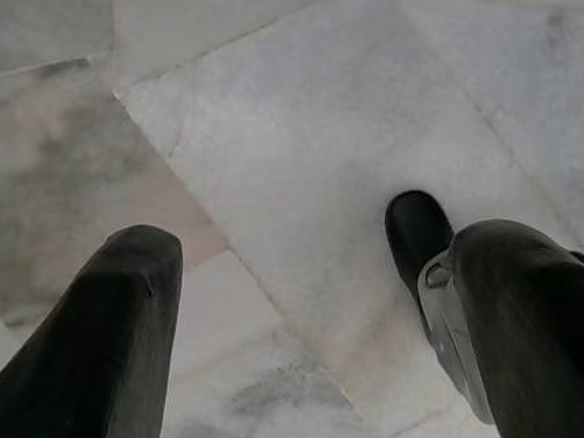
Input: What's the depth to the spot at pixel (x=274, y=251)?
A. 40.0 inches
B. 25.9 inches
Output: B. 25.9 inches
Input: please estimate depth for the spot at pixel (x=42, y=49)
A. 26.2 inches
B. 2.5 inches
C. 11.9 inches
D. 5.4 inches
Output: A. 26.2 inches
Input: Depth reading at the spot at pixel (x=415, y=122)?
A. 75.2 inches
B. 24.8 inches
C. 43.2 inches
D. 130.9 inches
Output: B. 24.8 inches
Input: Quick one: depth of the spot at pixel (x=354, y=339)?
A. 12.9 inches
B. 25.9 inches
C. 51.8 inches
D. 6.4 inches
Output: B. 25.9 inches
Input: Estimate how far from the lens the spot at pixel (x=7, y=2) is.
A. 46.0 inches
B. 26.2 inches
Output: B. 26.2 inches
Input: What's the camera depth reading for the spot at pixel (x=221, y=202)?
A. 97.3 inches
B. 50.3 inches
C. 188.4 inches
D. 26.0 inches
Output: D. 26.0 inches
